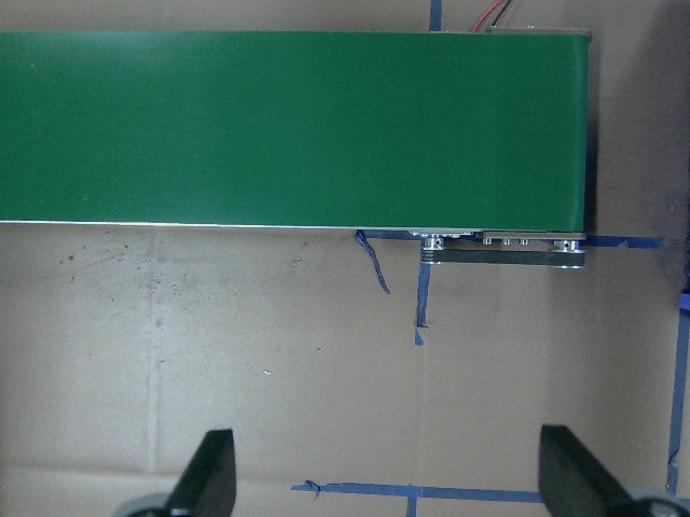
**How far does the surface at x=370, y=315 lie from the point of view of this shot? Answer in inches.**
18.2in.

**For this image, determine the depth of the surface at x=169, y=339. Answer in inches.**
18.5in.

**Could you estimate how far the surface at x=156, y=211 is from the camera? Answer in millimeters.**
389mm.

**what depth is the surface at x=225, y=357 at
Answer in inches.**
18.4in.

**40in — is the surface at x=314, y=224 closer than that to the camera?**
Yes.

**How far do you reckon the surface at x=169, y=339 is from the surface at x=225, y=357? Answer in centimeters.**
5.5cm.

